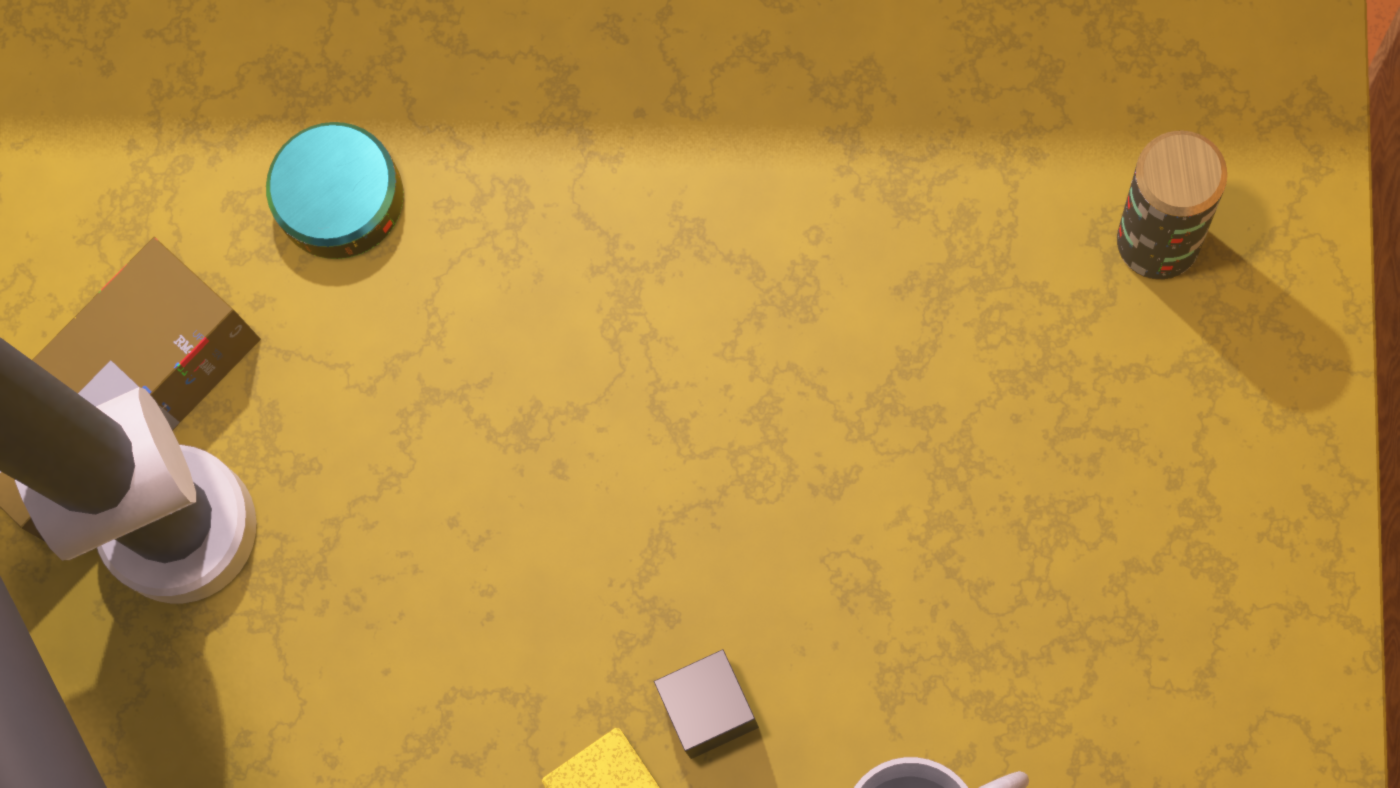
Operator: From where the camera is, is the point at (x=18, y=538) the more distant one compared to the point at (x=22, y=700)?
Robot: Yes
Operator: Depth estimate for the can at (x=334, y=190), please.
Robot: 1.6 m
Operator: Not the pixel distance, the real one: how far is the block at (x=706, y=704) from the point at (x=484, y=29)?
Robot: 0.5 m
